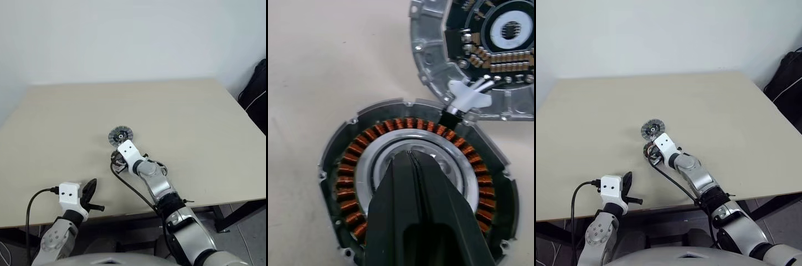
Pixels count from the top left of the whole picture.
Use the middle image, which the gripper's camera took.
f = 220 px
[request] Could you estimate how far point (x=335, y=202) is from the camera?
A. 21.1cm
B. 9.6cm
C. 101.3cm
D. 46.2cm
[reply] B.
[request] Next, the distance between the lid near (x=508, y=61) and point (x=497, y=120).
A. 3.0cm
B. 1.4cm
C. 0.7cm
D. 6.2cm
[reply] A.
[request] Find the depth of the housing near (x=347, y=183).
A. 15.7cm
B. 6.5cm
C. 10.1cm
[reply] C.
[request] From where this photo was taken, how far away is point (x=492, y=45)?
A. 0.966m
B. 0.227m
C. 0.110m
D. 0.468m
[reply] C.
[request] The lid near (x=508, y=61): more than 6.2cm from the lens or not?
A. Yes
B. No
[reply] A.
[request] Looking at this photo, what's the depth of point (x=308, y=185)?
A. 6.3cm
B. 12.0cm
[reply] B.
